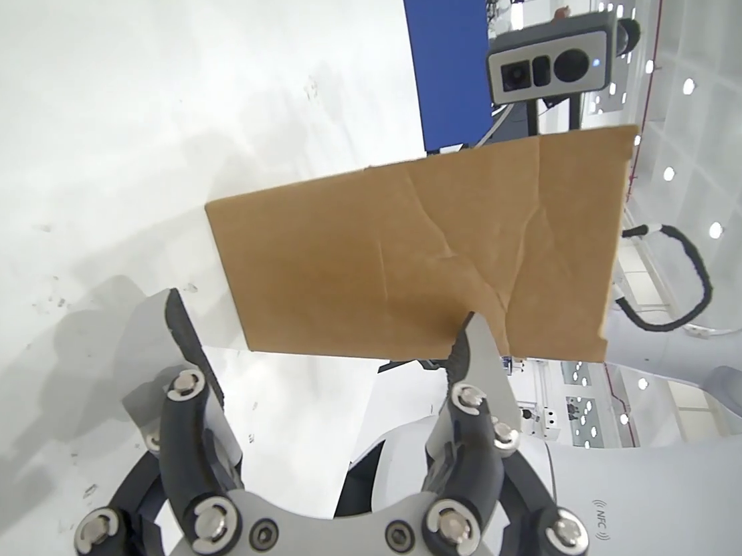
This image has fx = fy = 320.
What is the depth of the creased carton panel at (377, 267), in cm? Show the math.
Real size ≈ 15.7 cm
Edges: (228, 282), (618, 243)
Size in the image = √((618 - 228)² + (282 - 243)²) = 392 px
Depth = focal length × real size / size in the image = 320 × 15.7 / 392 = 12.8 cm
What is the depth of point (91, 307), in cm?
10.4
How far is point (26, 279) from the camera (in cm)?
8.7
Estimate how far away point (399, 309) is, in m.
0.136
